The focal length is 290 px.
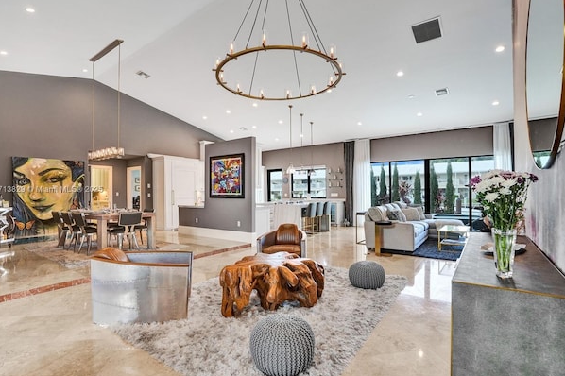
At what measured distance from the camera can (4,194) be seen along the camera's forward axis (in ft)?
22.8

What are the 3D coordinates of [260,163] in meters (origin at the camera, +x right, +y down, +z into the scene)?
(-0.90, -0.97, 11.91)

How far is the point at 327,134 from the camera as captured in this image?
10.3 m

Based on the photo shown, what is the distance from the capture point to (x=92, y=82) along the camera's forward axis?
8307mm

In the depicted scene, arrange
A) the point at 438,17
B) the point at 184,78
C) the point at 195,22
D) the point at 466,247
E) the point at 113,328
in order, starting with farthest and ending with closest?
the point at 184,78, the point at 195,22, the point at 438,17, the point at 113,328, the point at 466,247

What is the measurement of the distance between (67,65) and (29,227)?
160 inches

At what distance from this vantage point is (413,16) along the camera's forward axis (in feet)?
15.2

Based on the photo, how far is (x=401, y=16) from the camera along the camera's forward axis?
4647 millimetres

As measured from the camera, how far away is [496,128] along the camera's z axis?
8081 mm

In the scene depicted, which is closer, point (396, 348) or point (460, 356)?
point (460, 356)

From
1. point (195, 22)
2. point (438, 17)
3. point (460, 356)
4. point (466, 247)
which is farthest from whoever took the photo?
point (195, 22)

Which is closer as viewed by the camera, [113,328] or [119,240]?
[113,328]

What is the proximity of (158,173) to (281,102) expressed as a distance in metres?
4.76

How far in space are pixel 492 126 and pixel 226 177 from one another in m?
7.57

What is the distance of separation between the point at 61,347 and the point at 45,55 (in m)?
6.51

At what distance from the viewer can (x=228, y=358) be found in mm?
2191

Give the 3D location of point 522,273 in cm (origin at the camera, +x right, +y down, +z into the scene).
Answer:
(120, 43, 145)

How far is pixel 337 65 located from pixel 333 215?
7859 millimetres

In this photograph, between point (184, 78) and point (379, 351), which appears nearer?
point (379, 351)

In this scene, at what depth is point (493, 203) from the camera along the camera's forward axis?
1512mm

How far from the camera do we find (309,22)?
5048 millimetres

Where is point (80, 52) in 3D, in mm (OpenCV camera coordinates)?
(-4325, -2905, 6335)

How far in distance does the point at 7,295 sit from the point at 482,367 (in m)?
4.76
